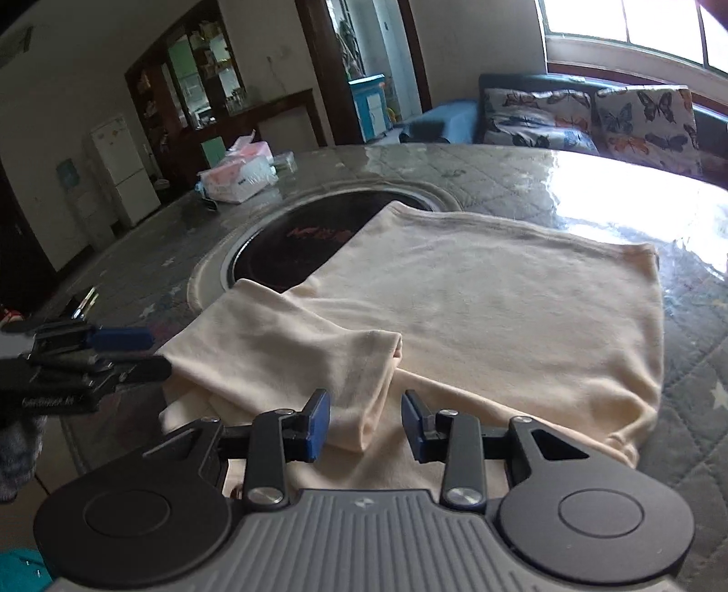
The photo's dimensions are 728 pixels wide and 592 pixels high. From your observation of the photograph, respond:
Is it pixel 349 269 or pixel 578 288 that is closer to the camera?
pixel 578 288

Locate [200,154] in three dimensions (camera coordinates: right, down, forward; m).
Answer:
(-1.996, -1.956, 3.408)

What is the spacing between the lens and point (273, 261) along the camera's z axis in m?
0.36

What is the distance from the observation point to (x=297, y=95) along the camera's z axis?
7.109ft

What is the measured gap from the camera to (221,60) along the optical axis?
252.5 centimetres

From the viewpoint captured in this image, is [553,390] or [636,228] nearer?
[553,390]

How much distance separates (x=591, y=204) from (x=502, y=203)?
110 millimetres

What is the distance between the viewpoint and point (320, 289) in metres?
0.28

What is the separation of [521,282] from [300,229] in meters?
0.27

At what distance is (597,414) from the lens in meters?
0.14

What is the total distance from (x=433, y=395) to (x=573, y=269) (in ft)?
0.53

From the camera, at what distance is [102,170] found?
3005 mm

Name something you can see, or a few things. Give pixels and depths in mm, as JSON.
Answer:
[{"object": "cream garment", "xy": [500, 309], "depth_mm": 217}, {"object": "folded sleeve", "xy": [291, 350], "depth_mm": 210}, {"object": "tabletop", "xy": [523, 183], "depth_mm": 373}]

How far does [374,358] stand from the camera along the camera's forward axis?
19.1 centimetres

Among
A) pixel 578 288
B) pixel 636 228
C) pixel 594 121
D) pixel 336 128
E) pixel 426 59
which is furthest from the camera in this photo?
pixel 336 128

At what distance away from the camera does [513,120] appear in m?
1.41

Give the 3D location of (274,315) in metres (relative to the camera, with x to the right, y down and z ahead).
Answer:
(-0.065, 0.000, 0.237)

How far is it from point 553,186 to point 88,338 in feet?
1.68
